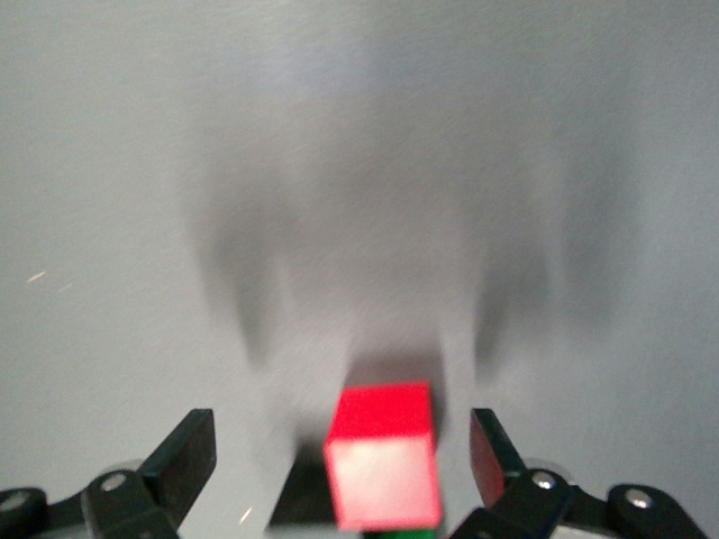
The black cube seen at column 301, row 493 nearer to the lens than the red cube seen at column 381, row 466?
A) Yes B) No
B)
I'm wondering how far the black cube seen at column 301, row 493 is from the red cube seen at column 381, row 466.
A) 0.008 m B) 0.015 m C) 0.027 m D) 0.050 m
D)
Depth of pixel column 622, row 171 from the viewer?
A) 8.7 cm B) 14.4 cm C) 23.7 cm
B)
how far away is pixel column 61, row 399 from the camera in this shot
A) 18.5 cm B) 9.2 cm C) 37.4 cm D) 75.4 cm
A)
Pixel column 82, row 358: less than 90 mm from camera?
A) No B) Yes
A)
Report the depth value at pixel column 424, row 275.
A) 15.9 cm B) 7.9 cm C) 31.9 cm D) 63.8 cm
A)
